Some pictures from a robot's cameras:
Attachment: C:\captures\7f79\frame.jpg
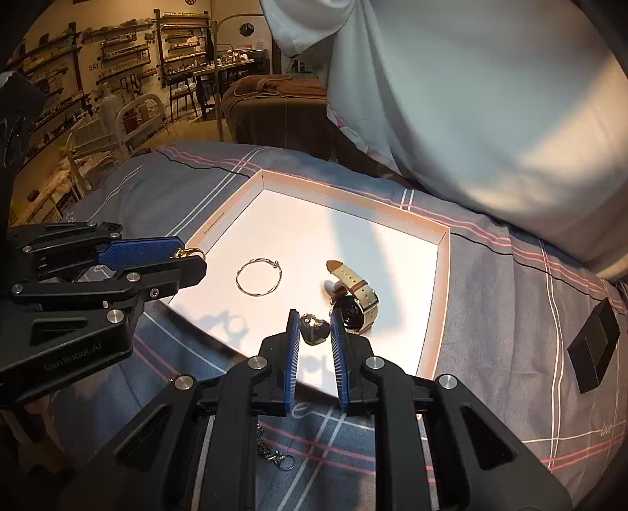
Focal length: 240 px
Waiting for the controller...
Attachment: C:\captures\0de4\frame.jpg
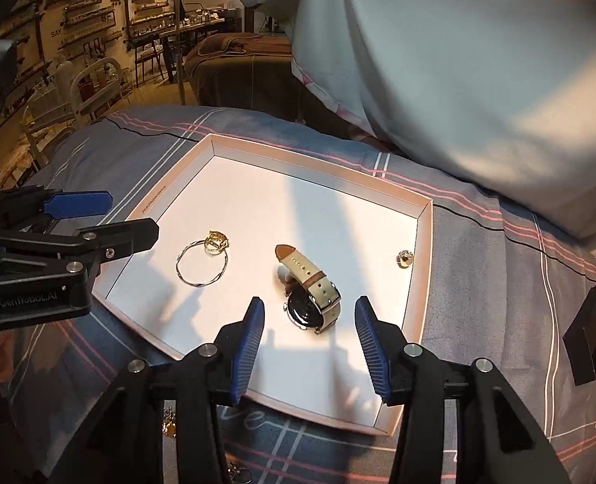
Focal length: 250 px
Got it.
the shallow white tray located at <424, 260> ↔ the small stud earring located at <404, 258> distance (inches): 1.1
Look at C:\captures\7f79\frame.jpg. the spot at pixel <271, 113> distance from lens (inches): 38.1
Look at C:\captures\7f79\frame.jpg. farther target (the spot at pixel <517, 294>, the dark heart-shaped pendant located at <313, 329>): spot at pixel <517, 294>
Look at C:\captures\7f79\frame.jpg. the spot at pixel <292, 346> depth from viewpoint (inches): 3.4
